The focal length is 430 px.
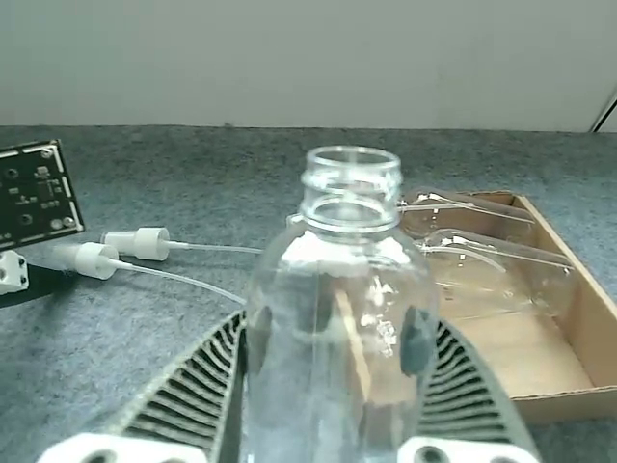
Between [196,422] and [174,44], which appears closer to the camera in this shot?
[196,422]

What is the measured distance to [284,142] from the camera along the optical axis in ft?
1.505

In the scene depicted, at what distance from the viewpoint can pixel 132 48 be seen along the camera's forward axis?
41.5 cm

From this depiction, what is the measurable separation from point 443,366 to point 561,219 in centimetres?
33.2

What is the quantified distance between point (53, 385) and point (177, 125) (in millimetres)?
306

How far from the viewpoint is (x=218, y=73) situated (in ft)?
1.432

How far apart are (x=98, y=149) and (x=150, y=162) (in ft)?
0.194

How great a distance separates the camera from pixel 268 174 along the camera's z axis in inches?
16.24

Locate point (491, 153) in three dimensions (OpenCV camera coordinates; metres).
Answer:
(0.181, -0.083, 0.463)

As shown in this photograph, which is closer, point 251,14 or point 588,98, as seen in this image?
point 251,14

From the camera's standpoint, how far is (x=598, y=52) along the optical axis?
447 mm

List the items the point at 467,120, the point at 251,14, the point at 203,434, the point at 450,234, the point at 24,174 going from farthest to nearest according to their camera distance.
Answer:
the point at 467,120 > the point at 251,14 > the point at 450,234 > the point at 24,174 > the point at 203,434

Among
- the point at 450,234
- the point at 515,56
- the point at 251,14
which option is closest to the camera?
the point at 450,234

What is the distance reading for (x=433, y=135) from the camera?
19.08 inches

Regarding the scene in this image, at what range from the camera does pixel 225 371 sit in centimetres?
9.9

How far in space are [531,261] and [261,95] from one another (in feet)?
1.015

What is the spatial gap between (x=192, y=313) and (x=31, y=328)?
9.5 centimetres

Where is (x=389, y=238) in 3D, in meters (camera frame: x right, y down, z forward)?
(0.017, 0.002, 0.103)

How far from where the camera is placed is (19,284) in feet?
0.761

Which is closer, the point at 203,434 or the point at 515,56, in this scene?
the point at 203,434

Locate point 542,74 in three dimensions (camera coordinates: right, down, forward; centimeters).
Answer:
(23.4, -16.5, 45.9)

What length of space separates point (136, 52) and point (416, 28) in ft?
0.886

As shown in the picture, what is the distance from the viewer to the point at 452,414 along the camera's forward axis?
91 mm
